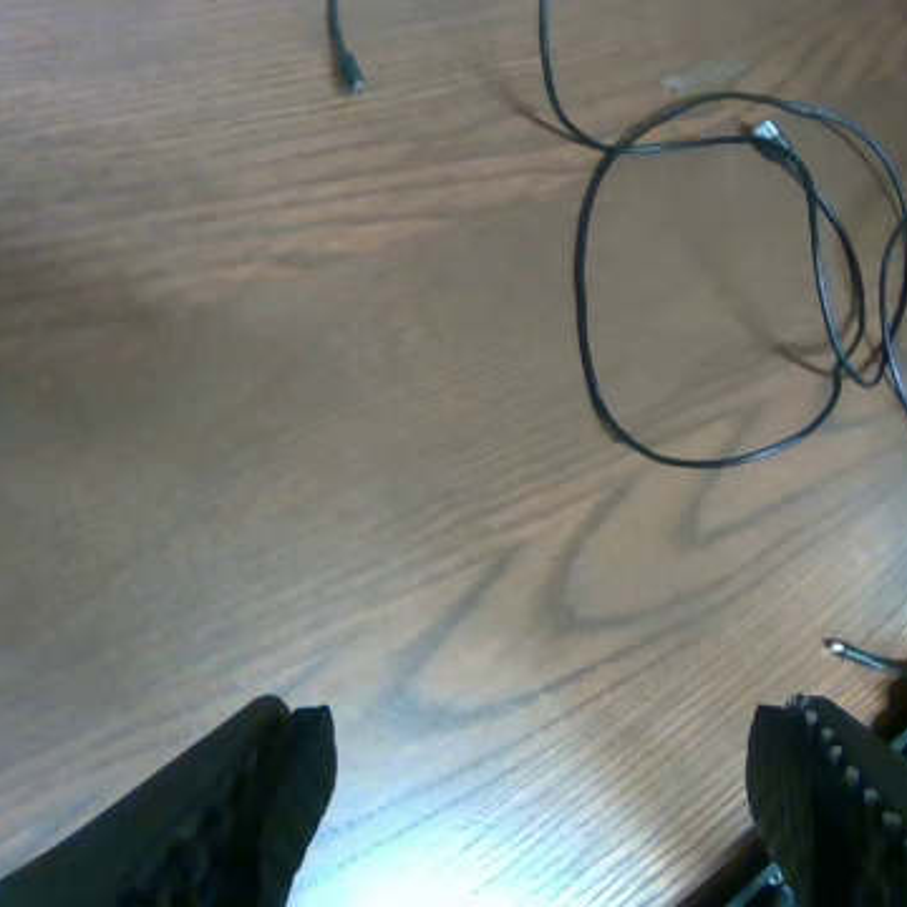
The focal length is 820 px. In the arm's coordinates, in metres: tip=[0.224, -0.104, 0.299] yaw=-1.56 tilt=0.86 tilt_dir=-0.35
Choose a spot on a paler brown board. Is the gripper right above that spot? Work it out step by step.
Paler brown board: at (177, 464)
Spot straight below the gripper: (276, 735)
Gap right in the picture ~ -0.058 m
Gap up in the picture ~ 0.120 m
Picture right, in the arm's axes = (cos(yaw), sin(yaw)) = (cos(-1.56), sin(-1.56)) = (0.011, -1.000)
Picture up, in the arm's axes = (-sin(yaw), cos(yaw)) = (1.000, 0.011)
Move = gap right * picture right + gap up * picture up = -0.058 * (0.011, -1.000) + 0.120 * (1.000, 0.011) = (0.119, 0.059) m
New position = tip + move = (0.224, -0.104) + (0.119, 0.059) = (0.343, -0.045) m
Distance to move = sqrt(0.119**2 + 0.059**2) = 0.133 m
Lined up (within 0.02 m)? 0.133 >= 0.02, so no
